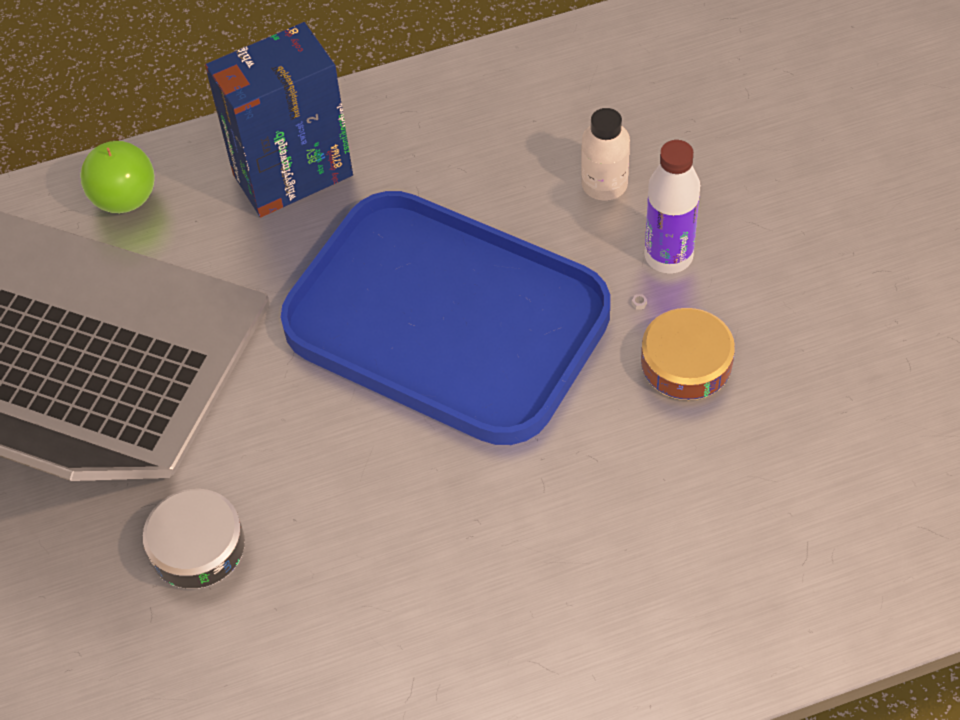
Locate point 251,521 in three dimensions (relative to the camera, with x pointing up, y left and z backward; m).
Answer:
(-0.144, 0.204, -1.533)

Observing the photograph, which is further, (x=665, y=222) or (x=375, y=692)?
(x=665, y=222)

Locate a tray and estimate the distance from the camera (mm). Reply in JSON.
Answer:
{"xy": [447, 316], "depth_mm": 1644}

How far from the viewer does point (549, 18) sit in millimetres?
1859

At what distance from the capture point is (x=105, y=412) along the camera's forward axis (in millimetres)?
1589

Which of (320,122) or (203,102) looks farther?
(203,102)

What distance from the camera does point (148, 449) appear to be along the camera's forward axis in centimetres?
156.5

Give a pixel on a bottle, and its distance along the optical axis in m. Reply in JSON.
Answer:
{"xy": [605, 155], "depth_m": 1.662}

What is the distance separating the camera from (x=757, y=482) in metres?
1.53

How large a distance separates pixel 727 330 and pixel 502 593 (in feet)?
1.07

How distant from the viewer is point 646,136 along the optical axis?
5.779ft

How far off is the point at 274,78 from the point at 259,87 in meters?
0.02

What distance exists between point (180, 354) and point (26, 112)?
153.9 cm

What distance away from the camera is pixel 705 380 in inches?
61.29

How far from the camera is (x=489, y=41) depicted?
72.62 inches

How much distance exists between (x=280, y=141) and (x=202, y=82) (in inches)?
56.44

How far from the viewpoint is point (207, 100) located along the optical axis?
3004 millimetres

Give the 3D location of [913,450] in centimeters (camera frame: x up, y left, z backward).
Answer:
(-8.1, -39.0, -154.4)

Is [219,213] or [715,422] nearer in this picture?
[715,422]
